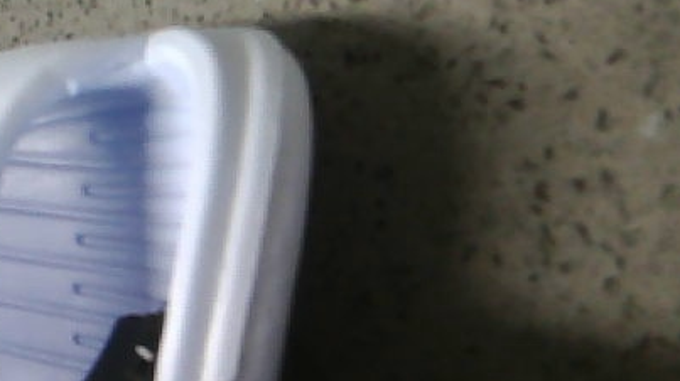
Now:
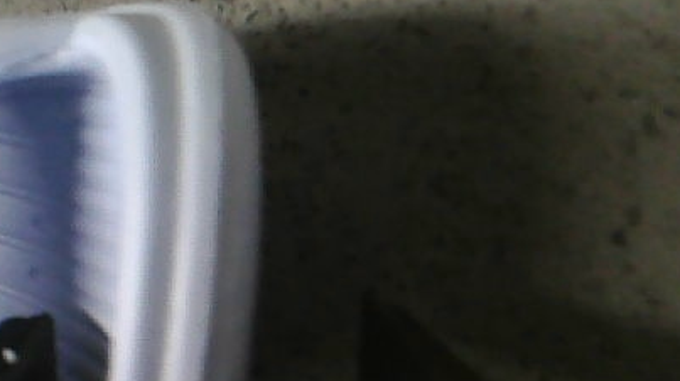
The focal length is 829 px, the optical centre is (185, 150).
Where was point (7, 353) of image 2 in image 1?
on the gripper
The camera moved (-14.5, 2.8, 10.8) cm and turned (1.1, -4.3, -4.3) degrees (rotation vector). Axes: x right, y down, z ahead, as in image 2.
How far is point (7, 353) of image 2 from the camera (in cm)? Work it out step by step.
In image 1: it moves with the camera, so can't triangulate
Depth: about 10.1 cm
